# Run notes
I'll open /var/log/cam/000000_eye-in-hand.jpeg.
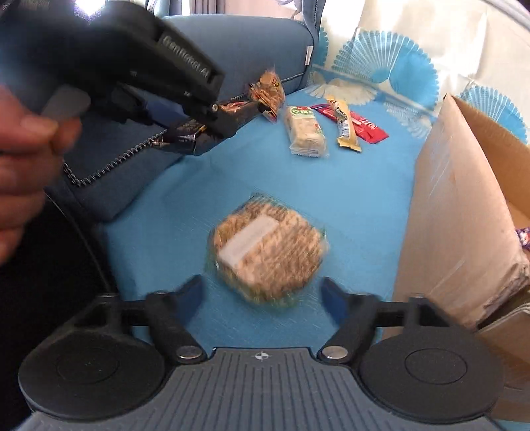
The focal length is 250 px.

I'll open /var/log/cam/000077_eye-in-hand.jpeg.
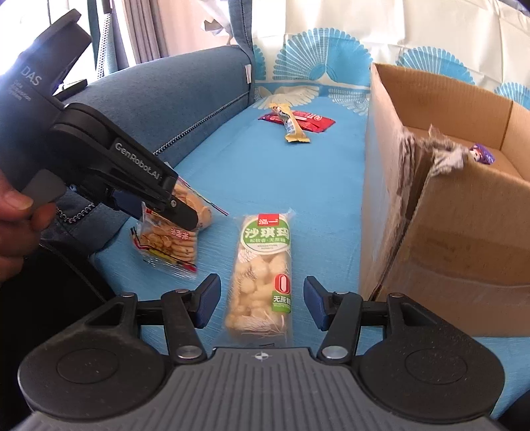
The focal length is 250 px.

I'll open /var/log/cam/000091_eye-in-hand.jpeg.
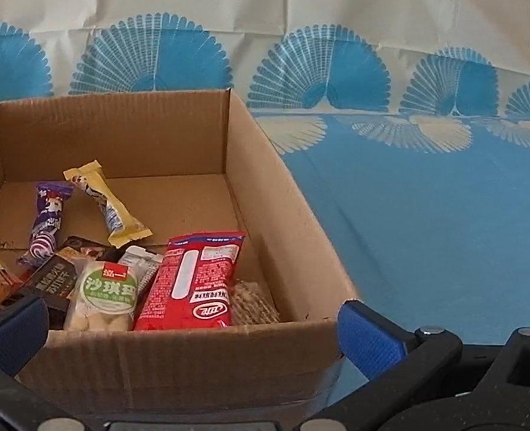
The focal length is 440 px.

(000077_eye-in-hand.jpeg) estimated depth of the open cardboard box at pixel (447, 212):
7.7cm.
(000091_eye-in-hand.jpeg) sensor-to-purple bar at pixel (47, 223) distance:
35.6cm.
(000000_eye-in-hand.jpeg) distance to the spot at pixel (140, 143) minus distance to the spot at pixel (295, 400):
17.8cm.
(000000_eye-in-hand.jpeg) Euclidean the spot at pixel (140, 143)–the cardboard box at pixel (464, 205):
27.6cm.
